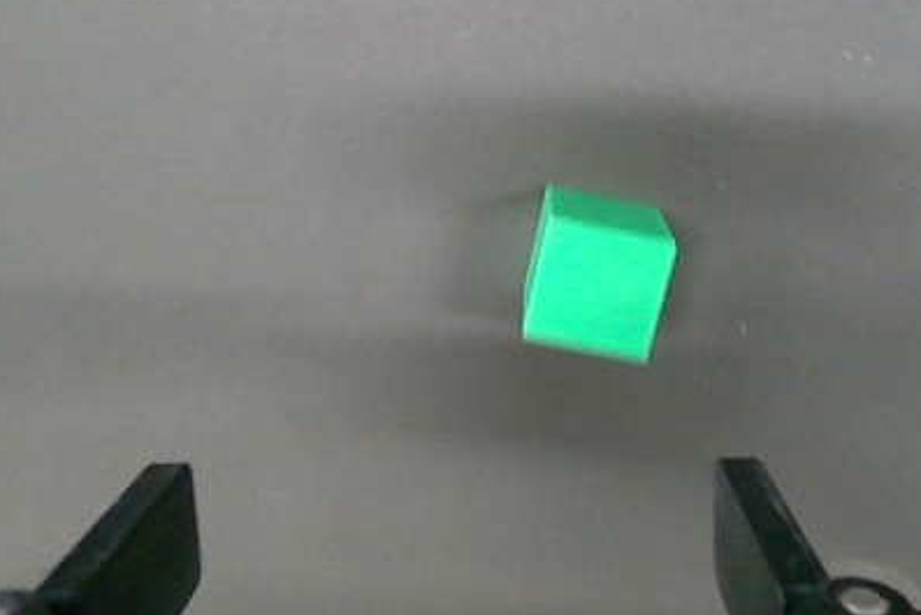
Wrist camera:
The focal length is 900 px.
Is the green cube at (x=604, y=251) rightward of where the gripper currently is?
yes
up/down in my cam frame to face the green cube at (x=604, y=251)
up
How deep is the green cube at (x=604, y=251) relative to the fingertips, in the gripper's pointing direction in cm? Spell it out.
eight centimetres
